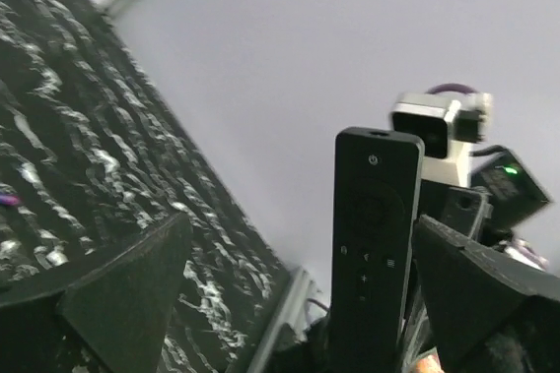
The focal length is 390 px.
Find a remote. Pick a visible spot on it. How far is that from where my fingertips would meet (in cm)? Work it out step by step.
Where the fingertips would meet: pixel (298, 223), depth ≈ 14.9 cm
Remote: pixel (377, 162), depth ≈ 16.6 cm
Forward = object depth - fingertip depth = 16.6 - 14.9 = 1.7 cm
Right of the fingertips ≈ 3.4 cm
Down from the fingertips ≈ -2.4 cm
Straight-line distance = √(forward² + right² + down²) = √(1.7² + 3.4² + (-2.4)²) = 4.5 cm
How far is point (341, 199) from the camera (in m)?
0.179
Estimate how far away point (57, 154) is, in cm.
49.7
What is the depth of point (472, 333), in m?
0.097
